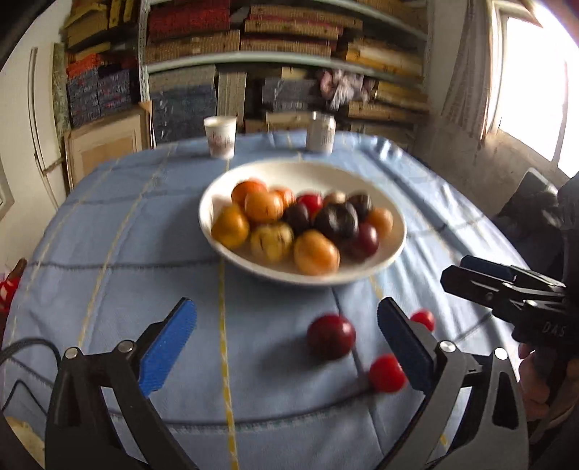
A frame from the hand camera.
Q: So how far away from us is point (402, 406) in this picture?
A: 0.121 meters
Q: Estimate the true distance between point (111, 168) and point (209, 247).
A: 0.432 meters
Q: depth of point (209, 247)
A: 0.243 meters
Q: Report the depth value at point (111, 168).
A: 0.410 meters
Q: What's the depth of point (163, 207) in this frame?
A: 0.299 meters
